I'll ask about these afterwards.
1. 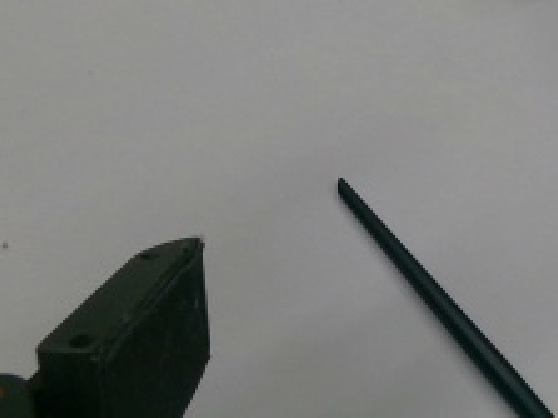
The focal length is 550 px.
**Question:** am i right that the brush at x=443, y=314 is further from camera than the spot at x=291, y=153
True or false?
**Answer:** false

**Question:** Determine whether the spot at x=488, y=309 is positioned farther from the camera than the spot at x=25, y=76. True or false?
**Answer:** false

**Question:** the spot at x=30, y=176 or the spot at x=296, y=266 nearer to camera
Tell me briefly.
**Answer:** The spot at x=296, y=266 is in front.

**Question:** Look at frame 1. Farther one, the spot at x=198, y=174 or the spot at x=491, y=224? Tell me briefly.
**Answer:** The spot at x=198, y=174 is the more distant one.

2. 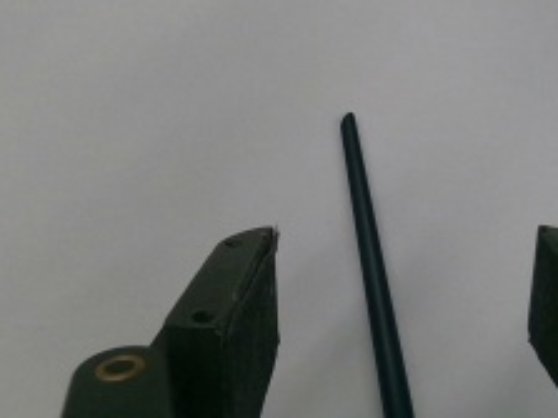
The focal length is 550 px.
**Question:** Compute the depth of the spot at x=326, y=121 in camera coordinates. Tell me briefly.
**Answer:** The depth is 180 millimeters.

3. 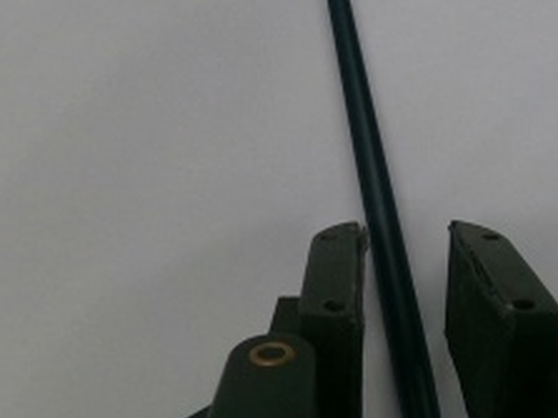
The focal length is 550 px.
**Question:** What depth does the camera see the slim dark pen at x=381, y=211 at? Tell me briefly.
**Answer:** Around 118 millimeters.

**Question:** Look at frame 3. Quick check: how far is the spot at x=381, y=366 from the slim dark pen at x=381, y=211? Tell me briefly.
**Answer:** About 34 millimeters apart.

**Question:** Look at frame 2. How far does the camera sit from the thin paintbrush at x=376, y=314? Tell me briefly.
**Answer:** About 153 millimeters.

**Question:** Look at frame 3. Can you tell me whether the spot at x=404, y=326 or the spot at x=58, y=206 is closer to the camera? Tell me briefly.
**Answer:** The spot at x=404, y=326 is nearer.

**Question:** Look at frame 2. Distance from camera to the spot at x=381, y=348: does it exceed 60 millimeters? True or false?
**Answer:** true

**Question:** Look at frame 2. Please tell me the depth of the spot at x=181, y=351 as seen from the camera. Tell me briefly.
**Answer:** Roughly 71 millimeters.

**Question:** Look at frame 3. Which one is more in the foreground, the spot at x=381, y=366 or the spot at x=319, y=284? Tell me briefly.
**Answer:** The spot at x=319, y=284 is closest.

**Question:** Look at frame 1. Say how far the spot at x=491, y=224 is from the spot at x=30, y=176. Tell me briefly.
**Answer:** Straight line: 183 millimeters.

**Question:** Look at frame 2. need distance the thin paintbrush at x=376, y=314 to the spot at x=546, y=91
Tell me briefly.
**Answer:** About 93 millimeters, straight-line.

